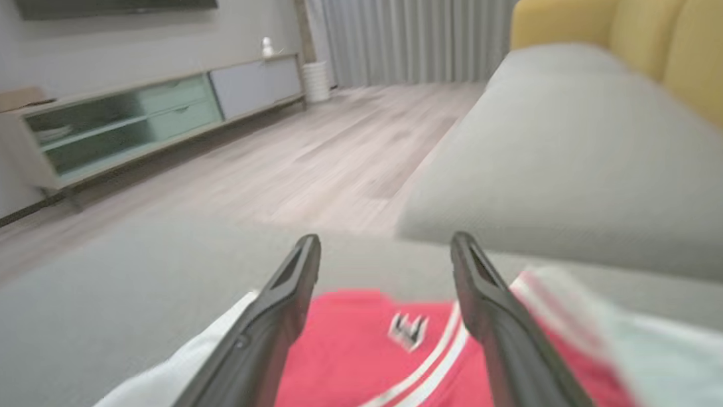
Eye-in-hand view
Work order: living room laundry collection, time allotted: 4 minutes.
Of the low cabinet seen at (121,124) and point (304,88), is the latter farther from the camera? Yes
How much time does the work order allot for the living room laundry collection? The work order allots 4 minutes for the collection.
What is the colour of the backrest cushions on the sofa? Yellow
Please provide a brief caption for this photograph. Gripper above clothing on a sofa
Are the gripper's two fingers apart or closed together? Apart
